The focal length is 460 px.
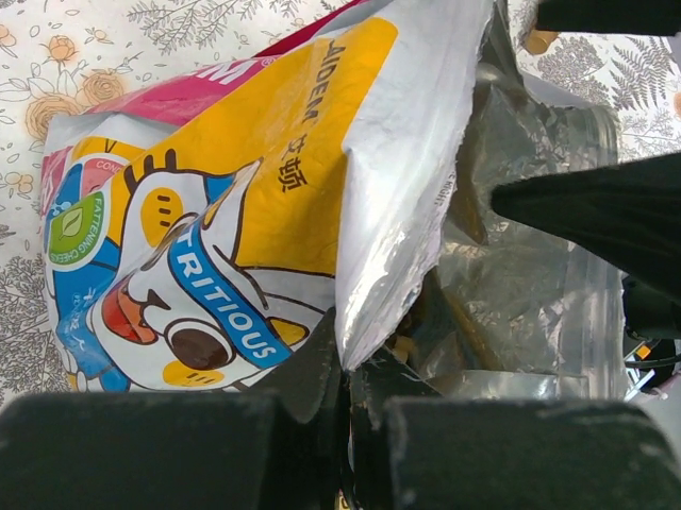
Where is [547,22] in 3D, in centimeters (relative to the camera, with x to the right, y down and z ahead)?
(8.4, -9.4, 18.2)

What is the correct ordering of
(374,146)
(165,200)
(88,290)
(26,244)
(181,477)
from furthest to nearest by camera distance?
1. (26,244)
2. (88,290)
3. (165,200)
4. (374,146)
5. (181,477)

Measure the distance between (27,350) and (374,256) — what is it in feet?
1.045

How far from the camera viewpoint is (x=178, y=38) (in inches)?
14.90

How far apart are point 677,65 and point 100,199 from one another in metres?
0.747

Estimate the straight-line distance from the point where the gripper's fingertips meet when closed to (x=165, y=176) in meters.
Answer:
0.088

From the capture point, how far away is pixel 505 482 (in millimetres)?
29

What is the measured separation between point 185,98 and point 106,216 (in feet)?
0.221

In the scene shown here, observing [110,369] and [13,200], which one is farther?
[13,200]

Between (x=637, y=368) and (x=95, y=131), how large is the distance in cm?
58.0

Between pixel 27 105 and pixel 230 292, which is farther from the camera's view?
pixel 27 105

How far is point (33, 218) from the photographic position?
328 mm

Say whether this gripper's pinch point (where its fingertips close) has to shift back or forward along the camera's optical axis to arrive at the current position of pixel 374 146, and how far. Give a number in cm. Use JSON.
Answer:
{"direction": "back", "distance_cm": 4.3}

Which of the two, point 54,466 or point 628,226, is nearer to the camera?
point 54,466

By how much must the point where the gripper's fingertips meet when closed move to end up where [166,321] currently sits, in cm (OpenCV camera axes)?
(-6.3, 0.3, 1.1)

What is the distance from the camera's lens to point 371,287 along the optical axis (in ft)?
0.326

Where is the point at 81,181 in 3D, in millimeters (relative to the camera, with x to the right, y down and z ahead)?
(-118, -34, 212)

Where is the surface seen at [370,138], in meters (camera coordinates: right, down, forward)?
(0.007, -0.027, 0.107)

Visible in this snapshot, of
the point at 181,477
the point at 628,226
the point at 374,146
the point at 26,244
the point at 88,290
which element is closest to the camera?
the point at 181,477

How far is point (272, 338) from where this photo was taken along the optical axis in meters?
0.148

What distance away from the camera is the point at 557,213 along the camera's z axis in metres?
0.136

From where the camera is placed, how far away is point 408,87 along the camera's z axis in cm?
11.6

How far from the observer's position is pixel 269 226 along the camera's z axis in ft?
0.415

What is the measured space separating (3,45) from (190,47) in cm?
12.9

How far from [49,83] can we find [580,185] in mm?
370

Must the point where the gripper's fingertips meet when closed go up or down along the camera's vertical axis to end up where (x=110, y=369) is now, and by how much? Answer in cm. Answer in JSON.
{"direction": "down", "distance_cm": 2.7}

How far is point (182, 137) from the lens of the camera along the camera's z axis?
0.173m
